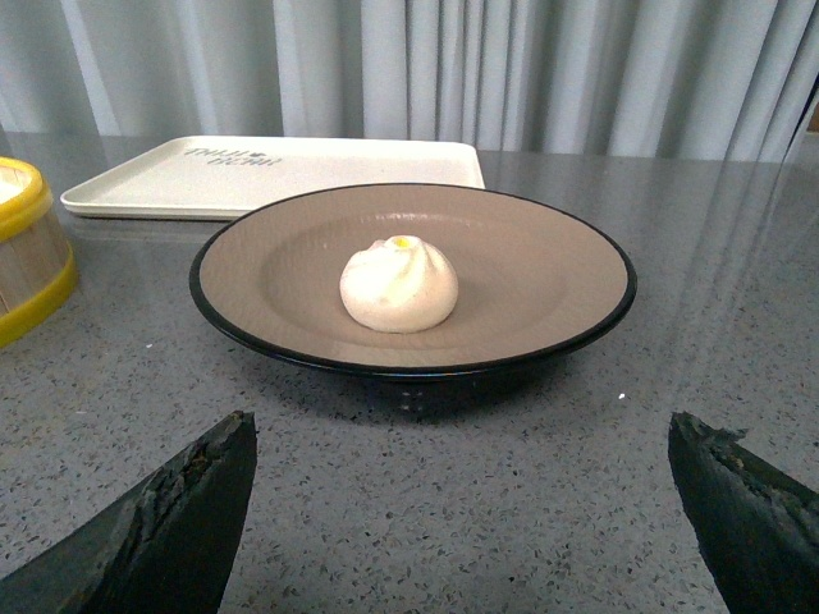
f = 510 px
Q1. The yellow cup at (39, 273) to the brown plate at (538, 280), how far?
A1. 28.6 centimeters

